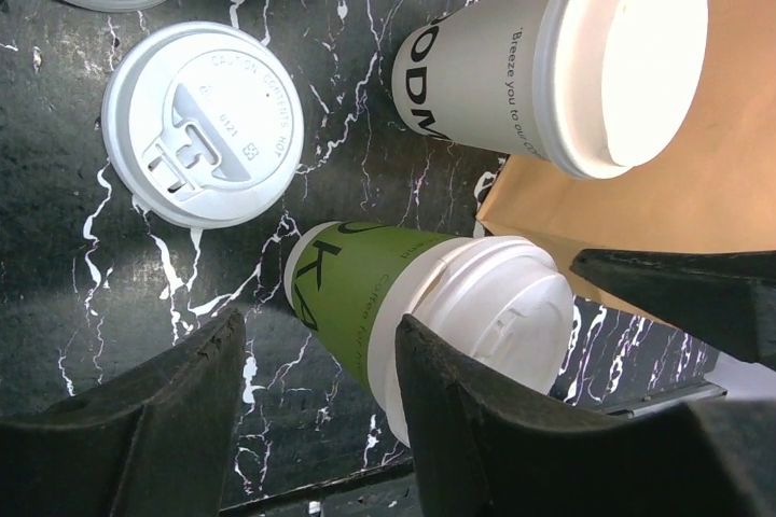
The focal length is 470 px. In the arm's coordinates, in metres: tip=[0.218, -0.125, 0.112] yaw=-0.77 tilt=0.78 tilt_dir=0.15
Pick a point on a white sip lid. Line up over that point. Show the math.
White sip lid: at (621, 47)
Where the gripper would land: (216, 250)
Gap right in the image ≈ 0.107 m
Gap up in the image ≈ 0.086 m
Image right, in the arm's axes = (cos(yaw), sin(yaw)) = (cos(-0.77), sin(-0.77)) = (0.718, -0.696)
Image up, in the arm's axes = (-sin(yaw), cos(yaw)) = (0.696, 0.718)
Move = gap right × image right + gap up × image up = 0.107 × (0.718, -0.696) + 0.086 × (0.696, 0.718) = (0.137, -0.013) m
New position = tip + move = (0.218, -0.125) + (0.137, -0.013) = (0.355, -0.138) m
Length of the move = √(0.137² + (-0.013)²) = 0.138 m
Already lined up (within 0.02 m)? 0.138 ≥ 0.02, so no
